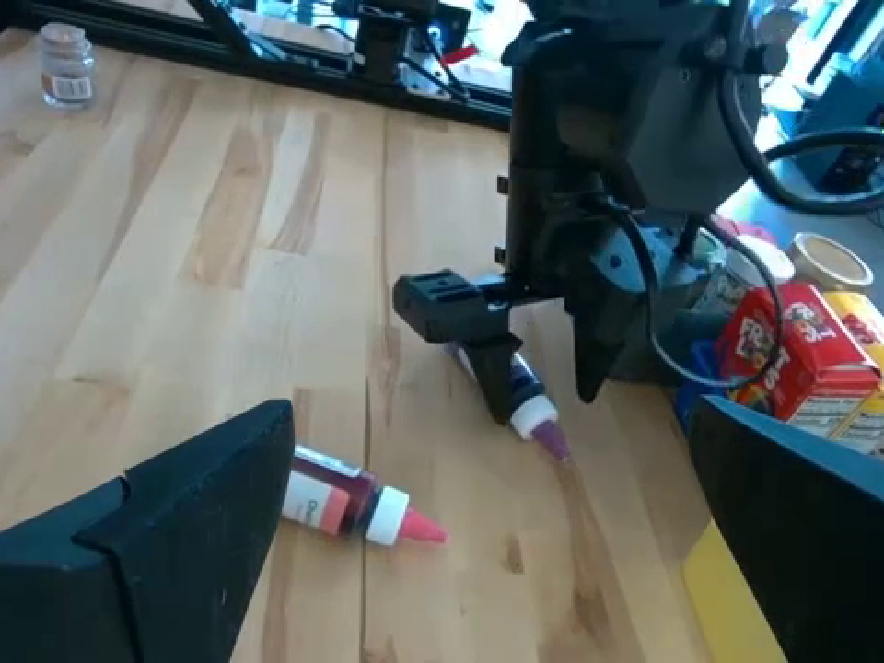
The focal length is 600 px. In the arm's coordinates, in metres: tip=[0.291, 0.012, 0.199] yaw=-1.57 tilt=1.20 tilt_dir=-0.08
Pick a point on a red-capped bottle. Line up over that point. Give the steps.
Red-capped bottle: at (339, 503)
Where the gripper would land: below the picture
Error right in the picture ≈ -0.027 m
Error up in the picture ≈ 0.089 m
Picture right, in the arm's axes = (cos(yaw), sin(yaw)) = (cos(-1.57), sin(-1.57)) = (0.001, -1.000)
Picture up, in the arm's axes = (-sin(yaw), cos(yaw)) = (1.000, 0.001)
Move = error right · picture right + error up · picture up = -0.027 · (0.001, -1.000) + 0.089 · (1.000, 0.001) = (0.089, 0.027) m
New position = tip + move = (0.291, 0.012) + (0.089, 0.027) = (0.380, 0.039) m
Distance to move = √(0.089² + 0.027²) = 0.093 m
Already lined up (within 0.02 m)? 0.093 ≥ 0.02, so no
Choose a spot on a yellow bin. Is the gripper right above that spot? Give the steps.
Yellow bin: at (737, 627)
Where the gripper would land: below the picture
Error right in the picture ≈ 0.176 m
Error up in the picture ≈ 0.052 m
Picture right, in the arm's axes = (cos(yaw), sin(yaw)) = (cos(-1.57), sin(-1.57)) = (0.001, -1.000)
Picture up, in the arm's axes = (-sin(yaw), cos(yaw)) = (1.000, 0.001)
Move = error right · picture right + error up · picture up = 0.176 · (0.001, -1.000) + 0.052 · (1.000, 0.001) = (0.052, -0.176) m
New position = tip + move = (0.291, 0.012) + (0.052, -0.176) = (0.343, -0.164) m
Distance to move = √(0.052² + (-0.176)²) = 0.184 m
Lined up (within 0.02 m)? 0.184 ≥ 0.02, so no
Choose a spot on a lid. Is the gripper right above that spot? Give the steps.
Lid: at (385, 523)
Where the gripper would land: below the picture
Error right in the picture ≈ -0.004 m
Error up in the picture ≈ 0.085 m
Picture right, in the arm's axes = (cos(yaw), sin(yaw)) = (cos(-1.57), sin(-1.57)) = (0.001, -1.000)
Picture up, in the arm's axes = (-sin(yaw), cos(yaw)) = (1.000, 0.001)
Move = error right · picture right + error up · picture up = -0.004 · (0.001, -1.000) + 0.085 · (1.000, 0.001) = (0.085, 0.004) m
New position = tip + move = (0.291, 0.012) + (0.085, 0.004) = (0.376, 0.016) m
Distance to move = √(0.085² + 0.004²) = 0.085 m
Lined up (within 0.02 m)? 0.085 ≥ 0.02, so no
